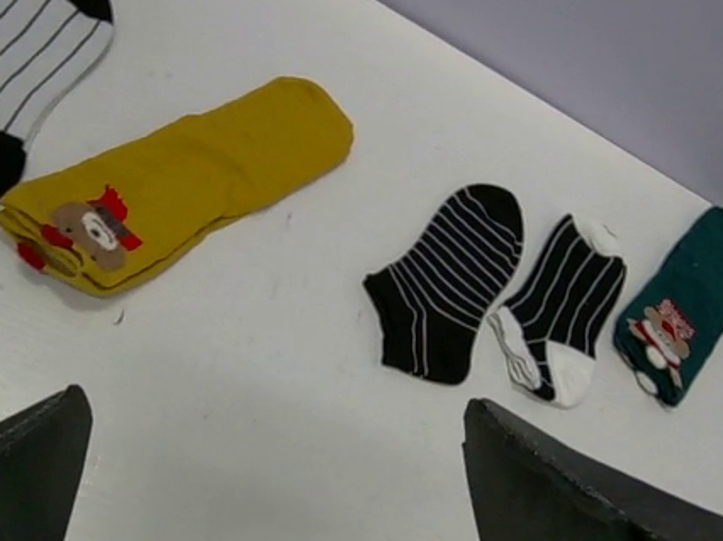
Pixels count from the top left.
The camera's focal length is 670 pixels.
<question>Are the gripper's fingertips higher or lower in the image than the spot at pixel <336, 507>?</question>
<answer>In the image, the gripper's fingertips appear higher than the spot at pixel <336, 507>.</answer>
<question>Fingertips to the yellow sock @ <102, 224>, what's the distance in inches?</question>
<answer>11.7 inches away.</answer>
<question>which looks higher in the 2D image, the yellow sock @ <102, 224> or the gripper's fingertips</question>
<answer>In the 2D image, the yellow sock @ <102, 224> appears higher than the gripper's fingertips.</answer>
